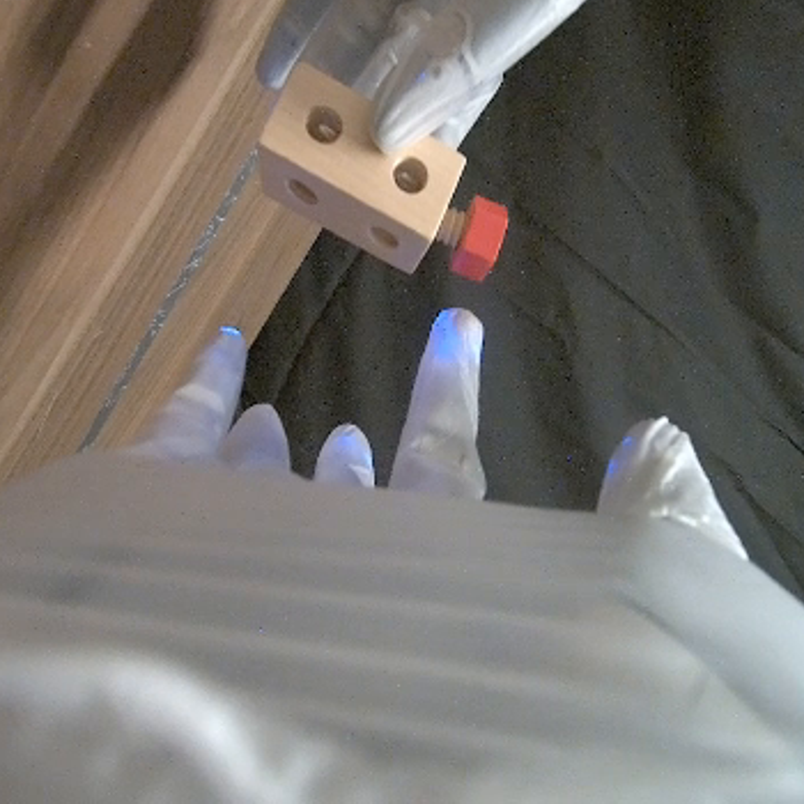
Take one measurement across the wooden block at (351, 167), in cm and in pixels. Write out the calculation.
Real size ~ 5.8 cm
Edge pixels: (270, 119), (441, 221)
Apparent size = sqrt((441 - 270)**2 + (221 - 119)**2) = 199 px
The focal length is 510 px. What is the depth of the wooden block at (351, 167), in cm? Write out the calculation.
Distance from the camera = focal length * real size / apparent size = 510 * 5.8 / 199 = 14.9 cm
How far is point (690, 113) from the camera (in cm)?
63.1
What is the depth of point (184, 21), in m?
0.236
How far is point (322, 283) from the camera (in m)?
0.628
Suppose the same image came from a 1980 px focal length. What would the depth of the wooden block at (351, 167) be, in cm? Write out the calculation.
Distance from the camera = focal length * real size / apparent size = 1980 * 5.8 / 199 = 57.7 cm
